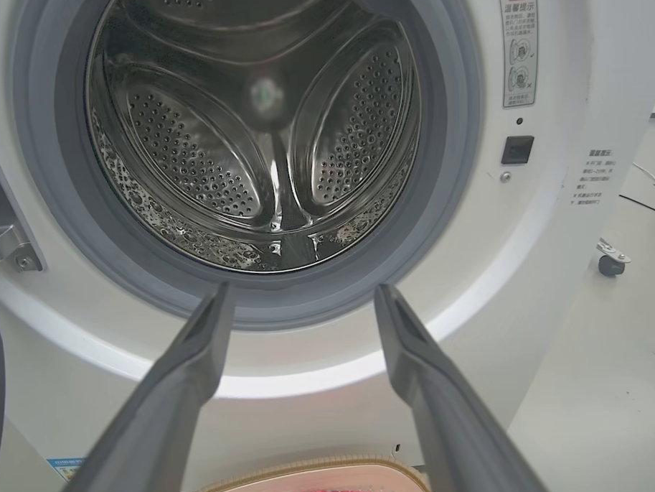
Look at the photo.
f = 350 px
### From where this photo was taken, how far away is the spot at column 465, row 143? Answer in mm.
286

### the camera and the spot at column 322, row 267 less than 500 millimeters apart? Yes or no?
yes

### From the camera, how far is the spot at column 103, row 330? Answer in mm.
318

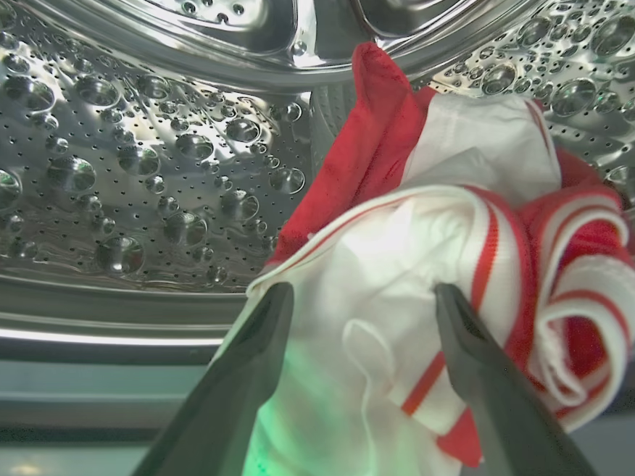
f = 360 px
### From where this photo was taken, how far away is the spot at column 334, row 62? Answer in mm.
310

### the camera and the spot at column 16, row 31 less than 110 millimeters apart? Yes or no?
no

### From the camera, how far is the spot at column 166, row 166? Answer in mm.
256

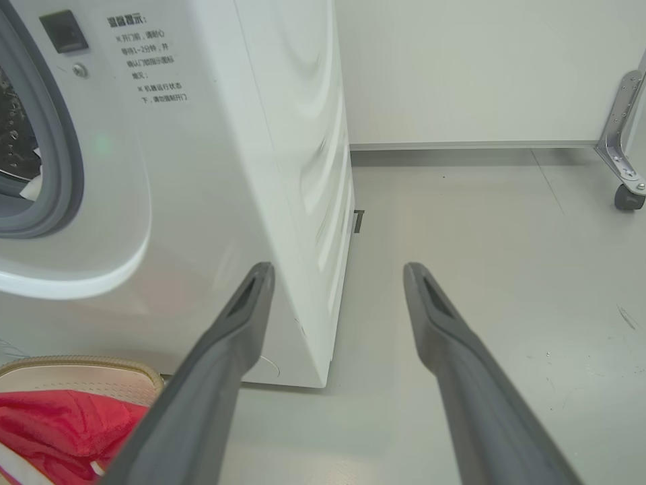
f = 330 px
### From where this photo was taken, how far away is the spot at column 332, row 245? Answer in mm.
549

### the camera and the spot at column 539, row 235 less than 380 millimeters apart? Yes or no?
no

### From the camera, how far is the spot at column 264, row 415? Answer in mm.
490

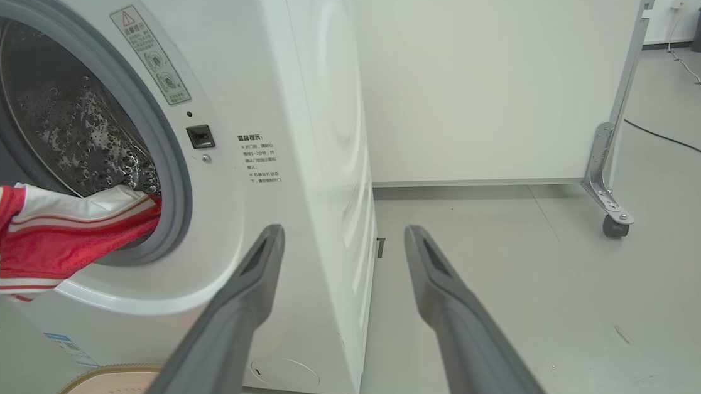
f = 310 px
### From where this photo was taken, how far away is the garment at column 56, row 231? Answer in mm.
300

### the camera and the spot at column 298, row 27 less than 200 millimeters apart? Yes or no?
no

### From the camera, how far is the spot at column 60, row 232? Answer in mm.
303

